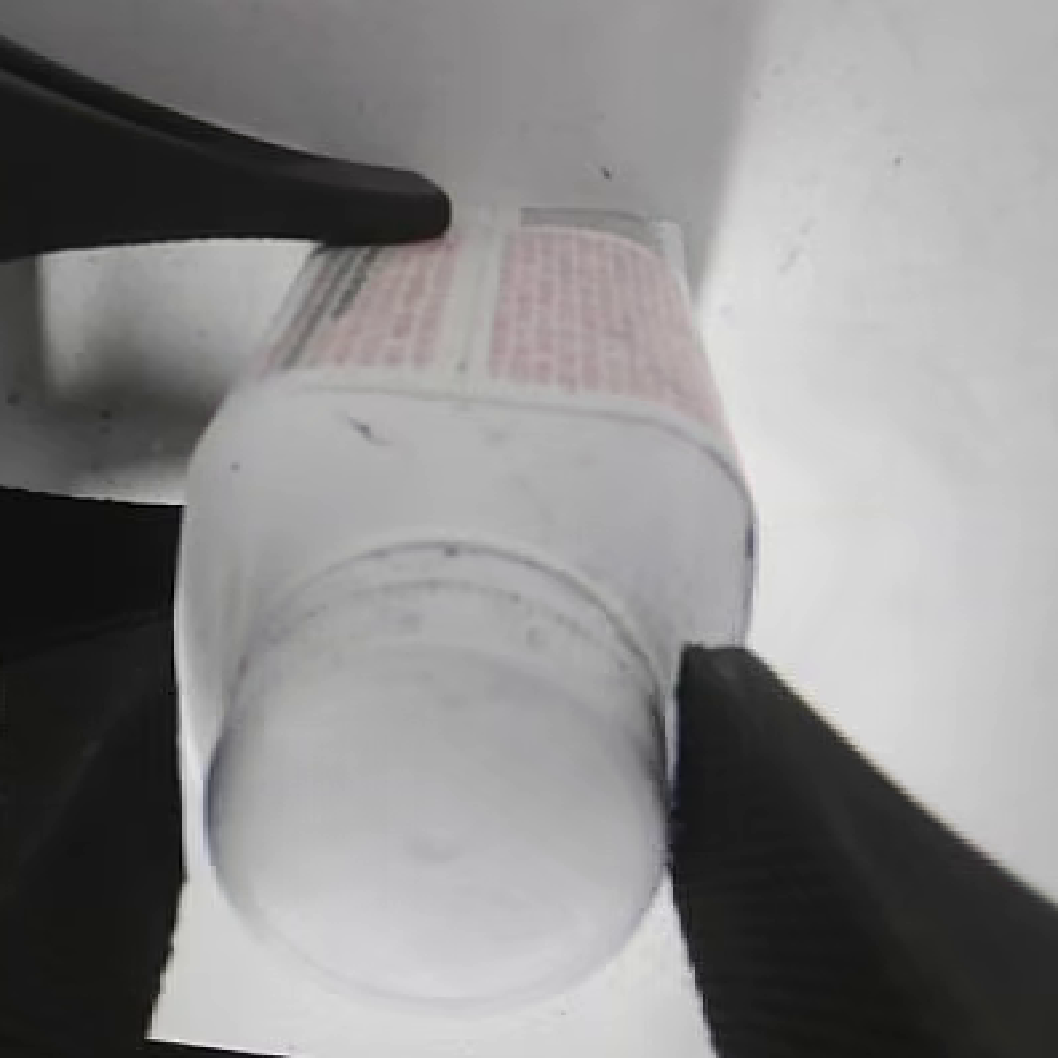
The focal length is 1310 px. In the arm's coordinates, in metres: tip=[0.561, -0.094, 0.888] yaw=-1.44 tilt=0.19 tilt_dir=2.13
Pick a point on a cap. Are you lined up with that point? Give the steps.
Cap: pixel (436, 818)
Going straight down, the gripper lands at: (429, 750)
Gap right in the image ≈ 0.003 m
Gap up in the image ≈ 0.007 m (as if seen from straight overhead; perspective puts the point's pixel below the landing spot)
Image right, in the arm's axes = (cos(yaw), sin(yaw)) = (cos(-1.44), sin(-1.44)) = (0.130, -0.991)
Image up, in the arm's axes = (-sin(yaw), cos(yaw)) = (0.991, 0.130)
Move = gap right · image right + gap up · image up = 0.003 · (0.130, -0.991) + 0.007 · (0.991, 0.130) = (0.007, -0.002) m
Target = tip + move = (0.561, -0.094) + (0.007, -0.002) = (0.568, -0.096) m
Distance to move = √(0.007² + (-0.002)²) = 0.007 m
Lined up (within 0.02 m)? 0.007 < 0.02, so yes
